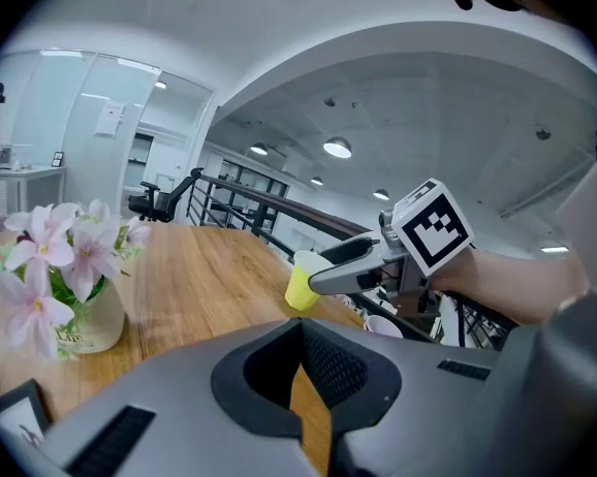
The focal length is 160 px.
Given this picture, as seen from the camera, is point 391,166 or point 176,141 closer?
point 176,141

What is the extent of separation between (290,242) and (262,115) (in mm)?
4793

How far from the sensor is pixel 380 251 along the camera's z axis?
0.544 feet

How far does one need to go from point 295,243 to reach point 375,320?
6363 millimetres

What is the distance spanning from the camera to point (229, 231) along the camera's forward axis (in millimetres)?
697

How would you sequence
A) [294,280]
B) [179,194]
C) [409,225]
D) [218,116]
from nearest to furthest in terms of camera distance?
[409,225], [294,280], [179,194], [218,116]

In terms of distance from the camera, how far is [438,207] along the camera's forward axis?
4.34 inches

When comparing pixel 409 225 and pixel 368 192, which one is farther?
pixel 368 192

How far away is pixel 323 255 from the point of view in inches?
10.42

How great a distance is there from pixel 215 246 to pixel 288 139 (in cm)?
578.4

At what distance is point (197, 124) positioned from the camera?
6.365 ft

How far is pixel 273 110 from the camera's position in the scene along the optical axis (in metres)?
3.533

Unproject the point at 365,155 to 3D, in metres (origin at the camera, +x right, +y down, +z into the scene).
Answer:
(2.121, -2.678, 4.469)

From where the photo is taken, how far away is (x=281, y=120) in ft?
12.841

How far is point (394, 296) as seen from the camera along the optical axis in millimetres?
169

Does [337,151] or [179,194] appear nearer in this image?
[179,194]

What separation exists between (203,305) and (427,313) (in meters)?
0.363

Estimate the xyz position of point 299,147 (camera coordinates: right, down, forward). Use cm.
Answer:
(2.1, -338.9, 533.3)

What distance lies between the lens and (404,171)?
433.3 centimetres

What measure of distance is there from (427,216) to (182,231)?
0.670m

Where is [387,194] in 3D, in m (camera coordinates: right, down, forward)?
(3.111, -1.556, 4.941)

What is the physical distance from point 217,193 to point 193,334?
6275mm

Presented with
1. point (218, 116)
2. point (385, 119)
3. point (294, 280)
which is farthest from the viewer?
point (385, 119)
